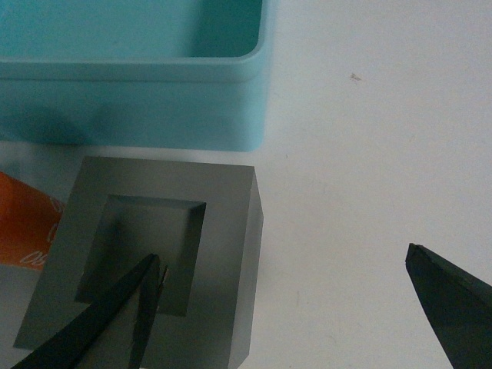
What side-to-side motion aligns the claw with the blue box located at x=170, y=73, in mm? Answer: 47 left
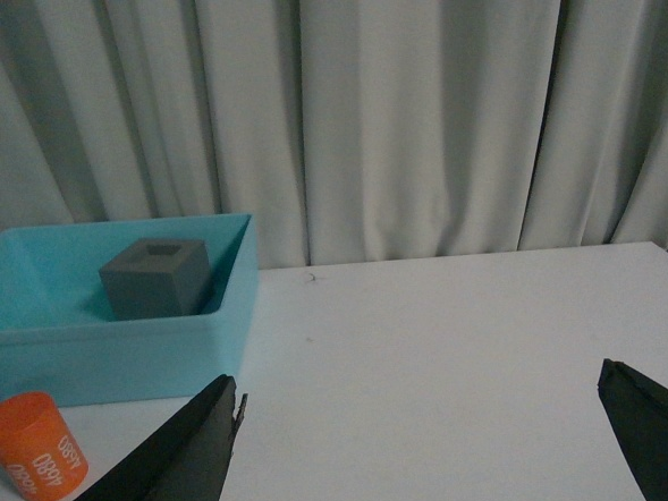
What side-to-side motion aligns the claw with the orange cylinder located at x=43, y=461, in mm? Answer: 256 left
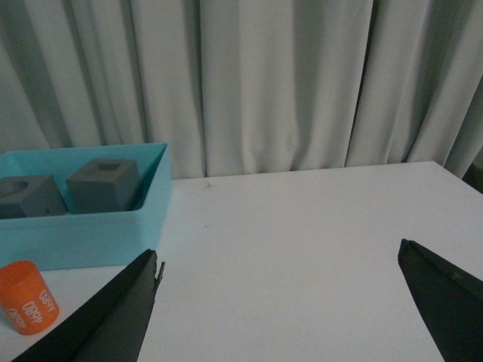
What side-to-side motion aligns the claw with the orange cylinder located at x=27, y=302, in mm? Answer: 255 left
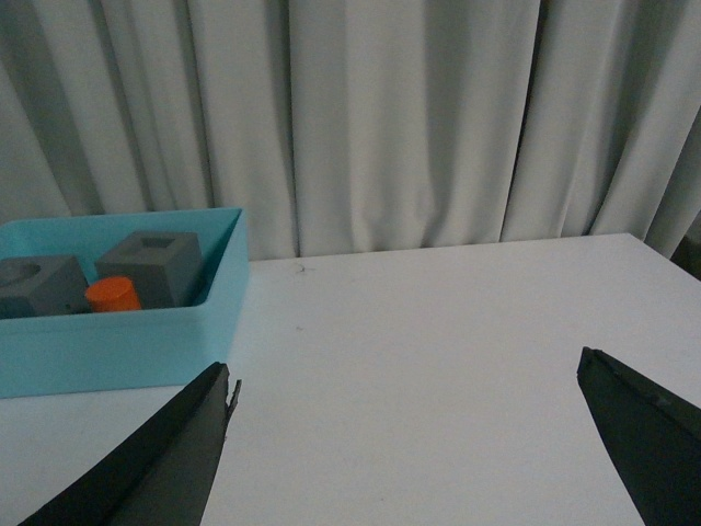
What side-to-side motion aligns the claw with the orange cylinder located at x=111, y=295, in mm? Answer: 265 left
